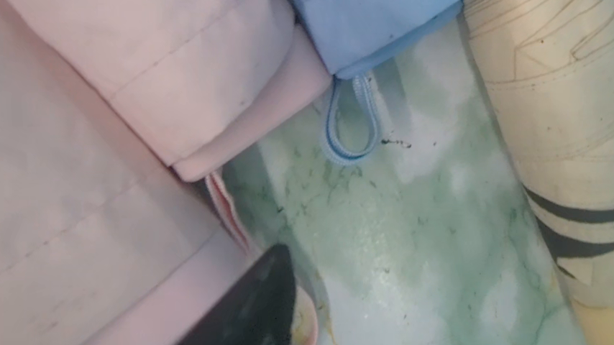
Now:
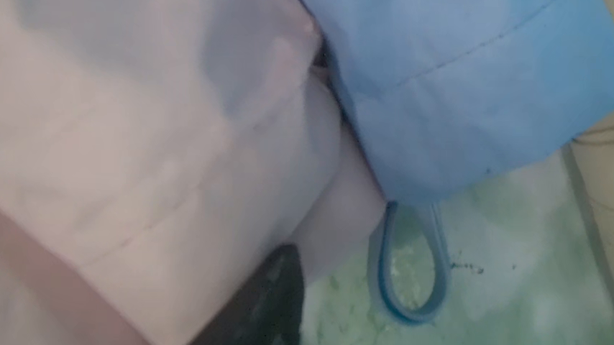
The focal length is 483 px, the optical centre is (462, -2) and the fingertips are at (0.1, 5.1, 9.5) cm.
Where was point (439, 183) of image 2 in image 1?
[360, 49]
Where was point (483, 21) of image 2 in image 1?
out of view
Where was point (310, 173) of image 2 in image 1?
[274, 38]
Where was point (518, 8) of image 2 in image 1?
out of view
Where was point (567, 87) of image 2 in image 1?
out of view
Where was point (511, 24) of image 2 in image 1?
out of view
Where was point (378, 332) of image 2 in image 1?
[331, 190]
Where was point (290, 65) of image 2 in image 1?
out of view
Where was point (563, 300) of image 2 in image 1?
[474, 170]
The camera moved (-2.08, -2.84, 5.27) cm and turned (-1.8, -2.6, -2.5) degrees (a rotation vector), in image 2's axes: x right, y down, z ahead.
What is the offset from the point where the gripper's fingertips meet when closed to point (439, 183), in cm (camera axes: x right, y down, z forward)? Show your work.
In image 1: (360, 49)
Lens distortion: small
Corrected for the turn = (360, 49) rotated by (1.8, 2.6, 2.5) degrees = (381, 29)
Shift in y = 29 − 183 = -154 px
Pixels from centre = 29 − (-2) = 31 px
Depth = (focal length × move down − pixels from centre × move ahead) ÷ shift = (483 × (-2.84) − 31 × 5.27) ÷ (-154) = (-1371.72 − 163.37) ÷ (-154) = -1535.09 ÷ (-154) = 10.0 cm
Right of the camera ≈ -0.5 cm
Down from the camera ≈ 3.6 cm
Offset = (right, down, depth) − fingertips = (-0.5, 3.6, 10.0) − (0.1, 5.1, 9.5) = (-0.6, -1.5, 0.5) cm
If I closed now, would that point be between the fingertips? maybe
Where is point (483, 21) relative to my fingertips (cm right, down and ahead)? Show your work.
In image 1: out of view, so can't triangulate
Depth ≈ 9.4 cm
Right of the camera = (x − centre x) × depth ÷ focal length = (483 − 462) × 9.4 ÷ 483 = 0.4 cm
Down from the camera = (y − centre y) × depth ÷ focal length = (21 − (-2)) × 9.4 ÷ 483 = 0.4 cm
Offset = (right, down, depth) − fingertips = (0.4, 0.4, 9.4) − (0.1, 5.1, 9.5) = (0.3, -4.7, -0.1) cm
If I closed now, would that point be between the fingertips? no
